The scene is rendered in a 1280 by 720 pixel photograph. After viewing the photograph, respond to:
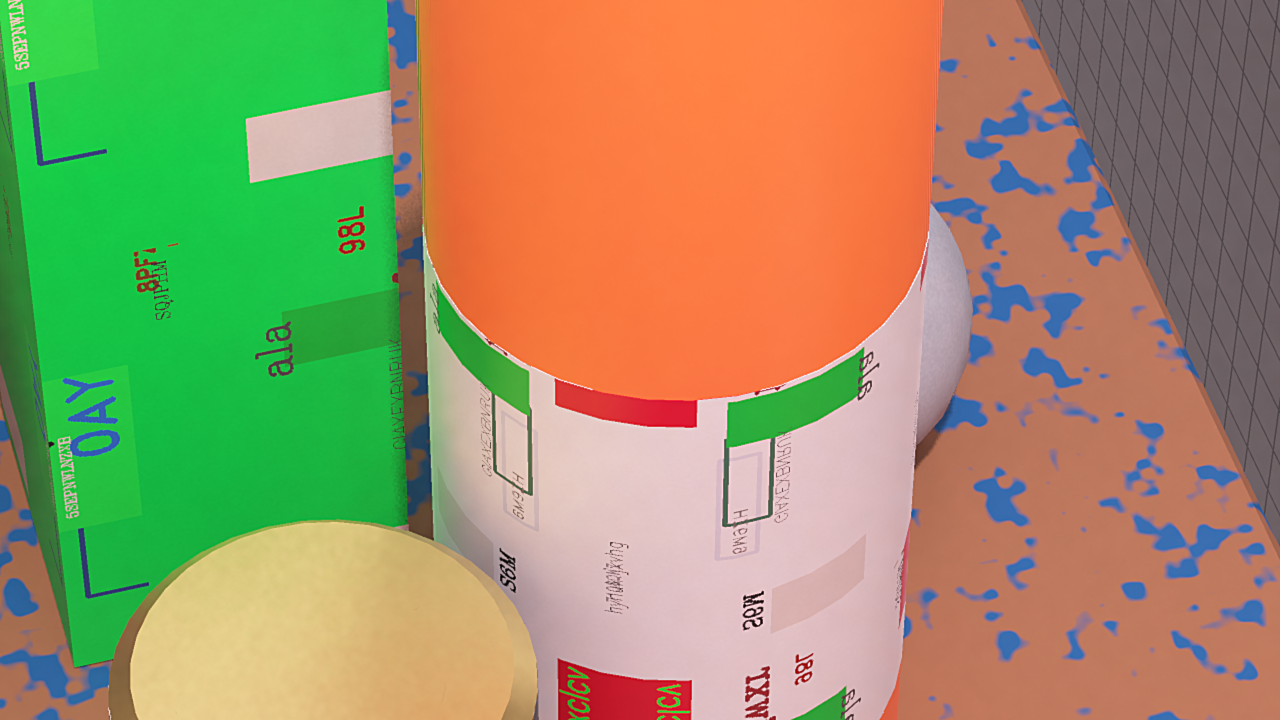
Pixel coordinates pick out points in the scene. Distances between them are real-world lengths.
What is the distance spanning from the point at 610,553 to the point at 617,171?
0.312 ft

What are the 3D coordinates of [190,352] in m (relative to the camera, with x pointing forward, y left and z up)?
(1.005, 0.084, 0.001)

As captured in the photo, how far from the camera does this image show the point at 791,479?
3.033 feet

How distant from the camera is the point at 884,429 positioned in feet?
3.074

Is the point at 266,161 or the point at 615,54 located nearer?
the point at 615,54

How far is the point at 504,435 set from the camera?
926 mm

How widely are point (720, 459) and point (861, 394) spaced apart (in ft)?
0.091

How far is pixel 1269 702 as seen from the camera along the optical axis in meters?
1.058

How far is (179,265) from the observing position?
98.7cm

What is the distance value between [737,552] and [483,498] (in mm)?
47

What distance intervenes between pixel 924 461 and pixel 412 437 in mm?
105

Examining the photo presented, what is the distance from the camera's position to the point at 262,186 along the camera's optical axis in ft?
3.210

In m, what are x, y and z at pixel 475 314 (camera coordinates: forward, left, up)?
(0.911, 0.028, 0.008)

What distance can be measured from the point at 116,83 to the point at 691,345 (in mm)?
125

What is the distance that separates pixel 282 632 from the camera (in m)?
0.926

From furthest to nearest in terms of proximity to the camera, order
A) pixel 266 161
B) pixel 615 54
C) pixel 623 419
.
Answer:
pixel 266 161 → pixel 623 419 → pixel 615 54

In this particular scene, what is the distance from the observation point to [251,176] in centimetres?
97.6

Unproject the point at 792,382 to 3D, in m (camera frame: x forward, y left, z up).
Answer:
(0.906, -0.026, -0.004)

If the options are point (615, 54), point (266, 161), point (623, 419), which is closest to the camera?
point (615, 54)

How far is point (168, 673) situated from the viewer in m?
0.920

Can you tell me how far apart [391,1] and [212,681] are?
1.000ft

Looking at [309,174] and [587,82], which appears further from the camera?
[309,174]
